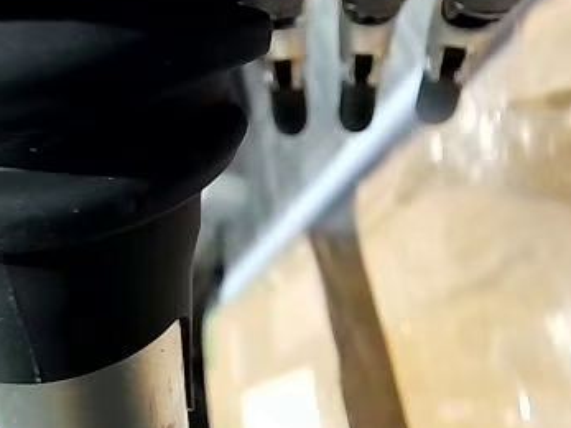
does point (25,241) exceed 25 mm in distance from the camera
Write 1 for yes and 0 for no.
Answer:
1
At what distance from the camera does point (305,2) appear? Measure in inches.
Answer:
I'd estimate 5.1 in.
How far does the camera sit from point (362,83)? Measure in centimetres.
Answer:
The camera is 15.8 cm from point (362,83).
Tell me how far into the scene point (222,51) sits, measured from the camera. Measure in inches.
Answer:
2.2 in from the camera.
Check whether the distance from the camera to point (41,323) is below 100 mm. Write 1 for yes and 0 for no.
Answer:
1
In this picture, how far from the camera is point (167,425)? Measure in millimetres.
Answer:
It's 76 mm away.
